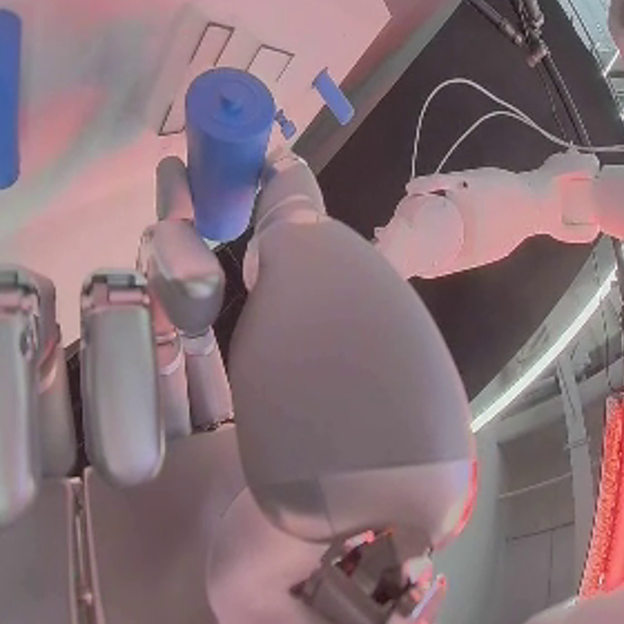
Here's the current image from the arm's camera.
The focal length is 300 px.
- I want the depth gap: how far behind the surface at (304, 59) is the surface at (464, 208) in cm?
- 18.6 cm
- Depth estimate for the surface at (148, 72), please. (Unit: cm)
- 10.2 cm
- Give me the direct distance from the surface at (304, 59) to the surface at (148, 72). (Unit: cm)
- 14.3 cm
